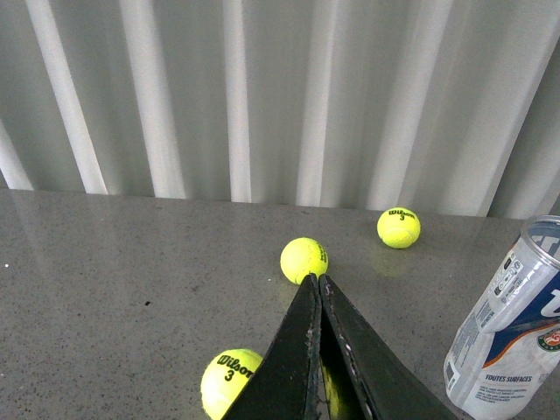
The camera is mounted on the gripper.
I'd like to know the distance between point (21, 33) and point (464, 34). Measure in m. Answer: About 0.709 metres
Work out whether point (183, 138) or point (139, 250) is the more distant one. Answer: Point (183, 138)
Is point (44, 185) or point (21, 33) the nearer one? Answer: Point (21, 33)
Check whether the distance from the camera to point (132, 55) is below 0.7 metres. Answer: Yes
